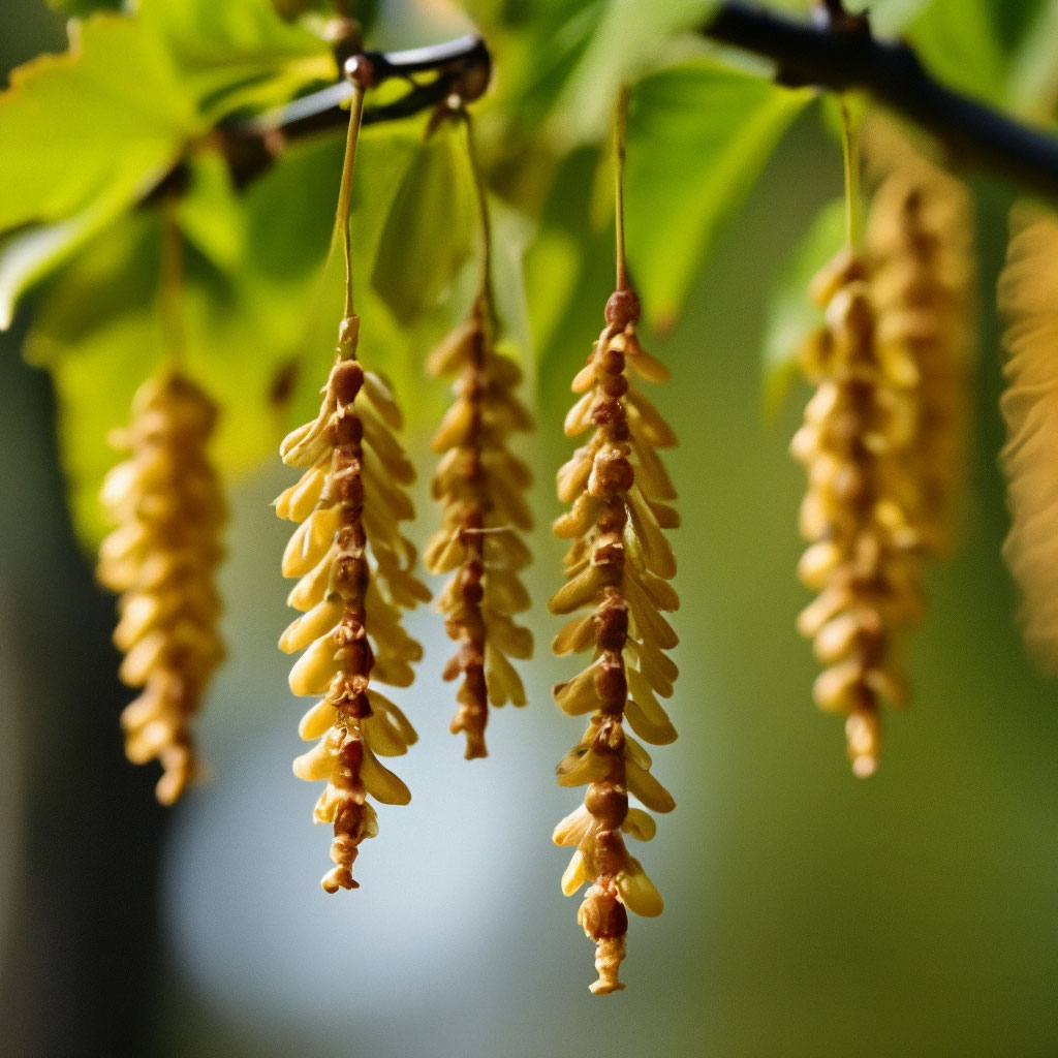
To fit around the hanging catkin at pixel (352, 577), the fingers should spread 10 mm.
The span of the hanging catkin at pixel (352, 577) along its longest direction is 65 mm.
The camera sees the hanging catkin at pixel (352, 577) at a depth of 130 mm.
